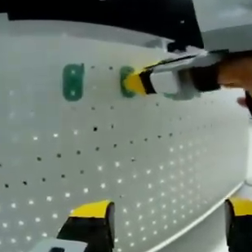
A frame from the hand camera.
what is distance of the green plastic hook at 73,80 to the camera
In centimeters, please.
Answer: About 20.2 centimeters from the camera.
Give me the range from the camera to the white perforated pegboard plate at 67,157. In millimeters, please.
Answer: Its depth is about 204 millimeters.
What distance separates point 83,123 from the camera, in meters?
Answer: Its depth is about 0.213 meters.
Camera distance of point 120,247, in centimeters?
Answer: Looks like 24.3 centimeters.
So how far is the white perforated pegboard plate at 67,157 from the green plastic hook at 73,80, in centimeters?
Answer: About 9.3 centimeters, straight-line.
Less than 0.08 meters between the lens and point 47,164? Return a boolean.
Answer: false
